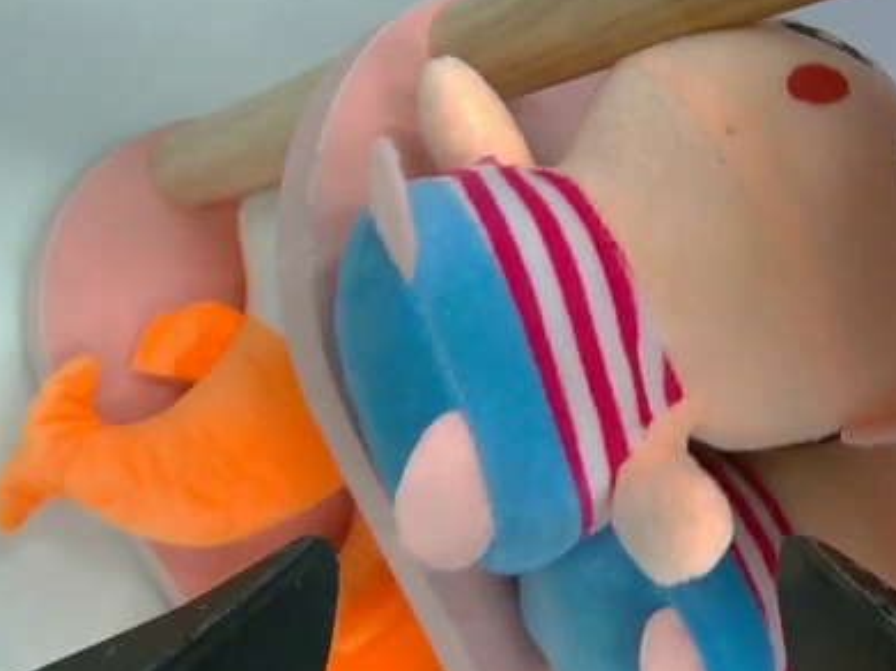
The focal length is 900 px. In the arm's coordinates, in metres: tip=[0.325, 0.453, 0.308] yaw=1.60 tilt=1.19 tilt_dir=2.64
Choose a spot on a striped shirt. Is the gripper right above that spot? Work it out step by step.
Striped shirt: pixel (603, 361)
Where the gripper would land: (401, 544)
Gap right in the picture ~ 0.036 m
Gap up in the picture ~ 0.037 m
Picture right, in the arm's axes = (cos(yaw), sin(yaw)) = (cos(1.60), sin(1.60)) = (-0.029, 1.000)
Picture up, in the arm's axes = (-sin(yaw), cos(yaw)) = (-1.000, -0.029)
Move = gap right * picture right + gap up * picture up = 0.036 * (-0.029, 1.000) + 0.037 * (-1.000, -0.029) = (-0.038, 0.035) m
New position = tip + move = (0.325, 0.453) + (-0.038, 0.035) = (0.287, 0.488) m
Distance to move = sqrt((-0.038)**2 + 0.035**2) = 0.052 m
Lined up (within 0.02 m)? 0.052 >= 0.02, so no
